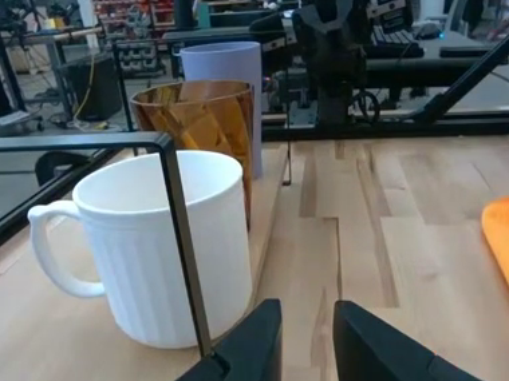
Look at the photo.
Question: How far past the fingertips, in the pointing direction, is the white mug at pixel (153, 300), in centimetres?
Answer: 11.7cm

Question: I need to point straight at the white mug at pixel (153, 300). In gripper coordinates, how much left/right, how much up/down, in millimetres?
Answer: 74mm to the left, 56mm down

